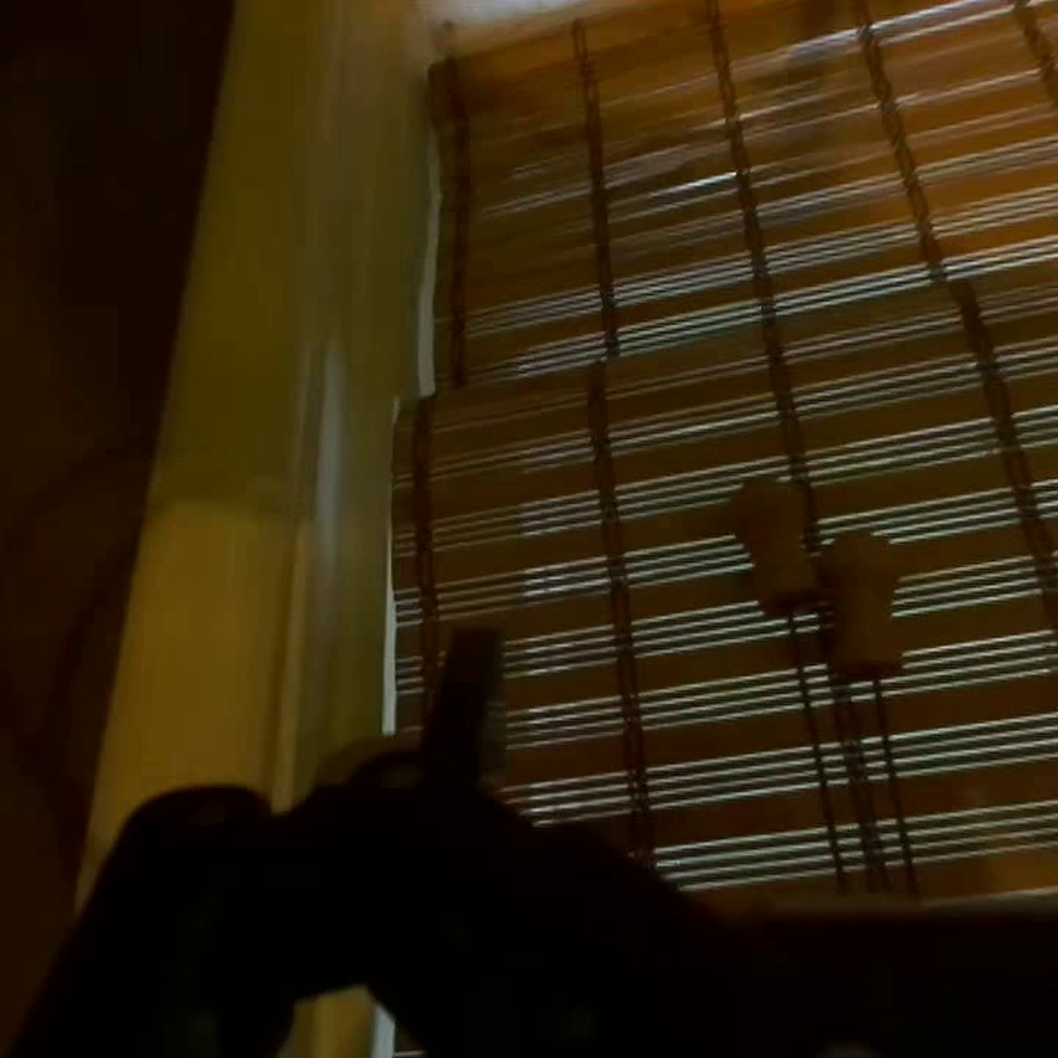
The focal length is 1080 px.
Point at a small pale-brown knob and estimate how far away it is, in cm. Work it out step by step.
Pixel: (767, 504)
Opposite edges: (761, 480), (788, 614)
Size in pixels = sqrt((788 - 761)^2 + (614 - 480)^2) = 137 px
Actual size: about 3.7 cm
Distance from the camera = focal length * actual size / size in pixels = 1080 * 3.7 / 137 = 29.2 cm
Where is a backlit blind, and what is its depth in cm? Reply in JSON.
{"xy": [1048, 274], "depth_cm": 30.0}
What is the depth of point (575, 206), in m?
0.402
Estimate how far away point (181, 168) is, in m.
0.432
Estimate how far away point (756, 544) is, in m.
0.280
